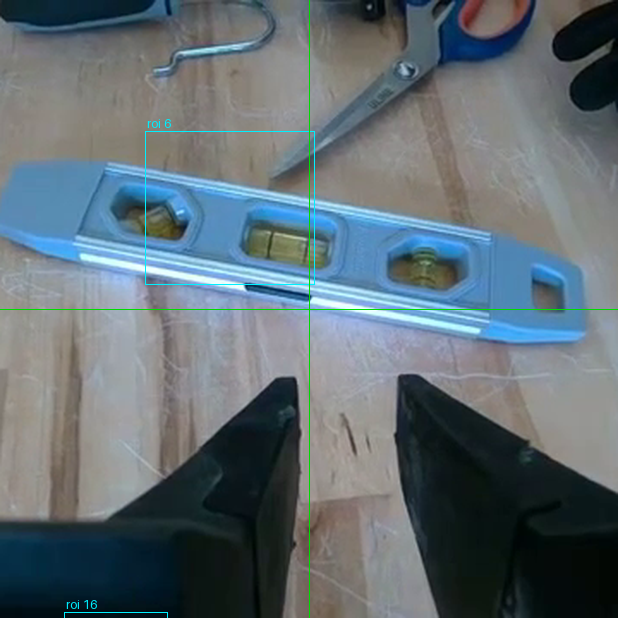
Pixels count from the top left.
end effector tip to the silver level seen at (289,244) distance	11 cm
